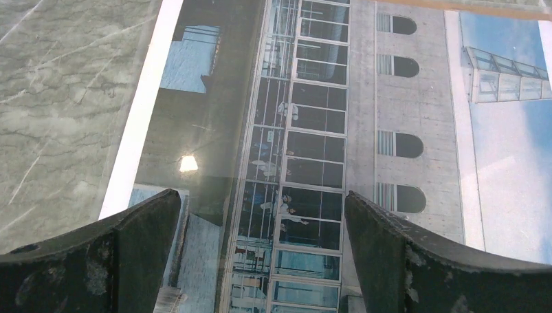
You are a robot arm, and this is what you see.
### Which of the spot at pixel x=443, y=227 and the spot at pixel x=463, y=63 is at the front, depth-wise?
the spot at pixel x=443, y=227

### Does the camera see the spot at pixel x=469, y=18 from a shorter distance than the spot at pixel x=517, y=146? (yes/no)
no

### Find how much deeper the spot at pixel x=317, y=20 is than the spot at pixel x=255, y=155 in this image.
42 millimeters

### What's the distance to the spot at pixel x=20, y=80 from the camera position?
197 millimeters

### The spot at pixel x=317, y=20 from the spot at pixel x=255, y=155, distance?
119 millimeters

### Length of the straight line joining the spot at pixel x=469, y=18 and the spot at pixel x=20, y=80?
331 millimeters

